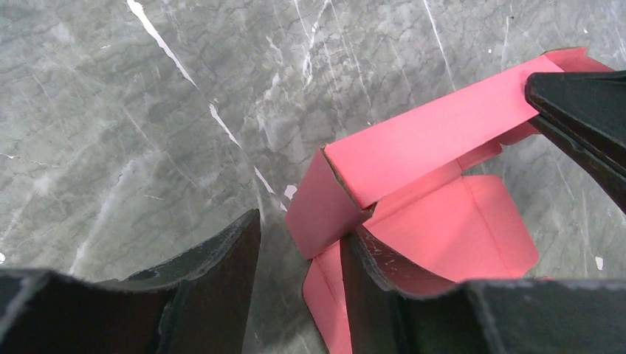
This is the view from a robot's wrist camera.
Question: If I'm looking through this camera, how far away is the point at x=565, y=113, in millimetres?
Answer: 122mm

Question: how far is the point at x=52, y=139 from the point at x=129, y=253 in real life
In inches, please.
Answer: 2.5in

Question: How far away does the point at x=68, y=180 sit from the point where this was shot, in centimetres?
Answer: 14.2cm

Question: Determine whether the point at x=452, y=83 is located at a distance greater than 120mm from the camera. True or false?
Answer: true

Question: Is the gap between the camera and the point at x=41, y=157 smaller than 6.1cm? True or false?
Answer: false

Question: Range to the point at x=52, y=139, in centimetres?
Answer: 14.3cm

